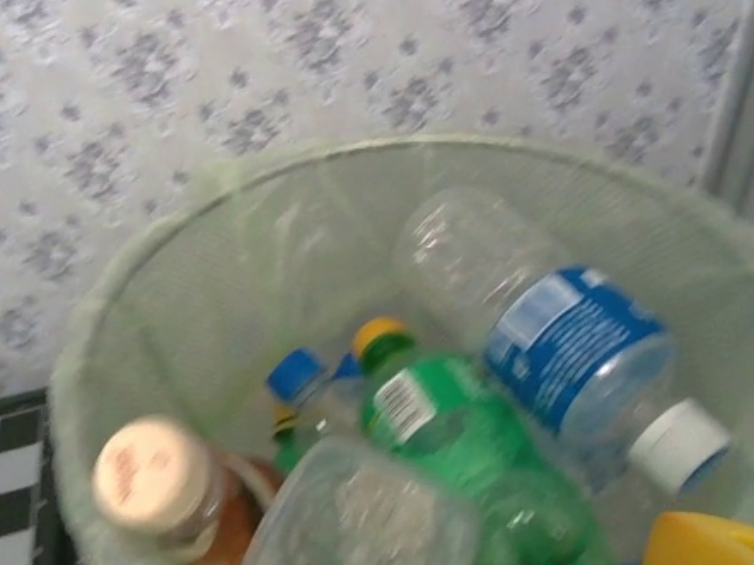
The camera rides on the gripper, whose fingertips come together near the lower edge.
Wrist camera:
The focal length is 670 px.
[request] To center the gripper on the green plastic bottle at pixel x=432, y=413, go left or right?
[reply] Right.
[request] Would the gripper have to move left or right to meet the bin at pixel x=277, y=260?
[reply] Left.
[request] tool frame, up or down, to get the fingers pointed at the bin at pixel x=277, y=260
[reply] Down.
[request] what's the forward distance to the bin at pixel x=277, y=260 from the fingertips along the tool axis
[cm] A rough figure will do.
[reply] 26 centimeters.
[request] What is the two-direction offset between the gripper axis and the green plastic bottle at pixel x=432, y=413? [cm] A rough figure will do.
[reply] 5 centimeters to the right / 9 centimeters down.
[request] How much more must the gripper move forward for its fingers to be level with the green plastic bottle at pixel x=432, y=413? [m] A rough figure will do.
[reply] 0.16 meters.
